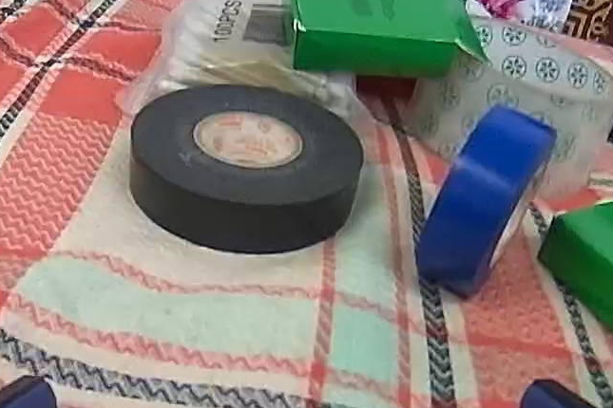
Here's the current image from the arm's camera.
> What's your best estimate of how long the blue tape roll is?
5.2 cm
> Locate a black tape roll and estimate the distance from the camera (cm).
(x=247, y=168), 20.7 cm
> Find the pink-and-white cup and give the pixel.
pink-and-white cup not found
> Where in the image do you see the cotton-swab pack, and how far from the camera (in cm)?
(x=212, y=48), 25.3 cm
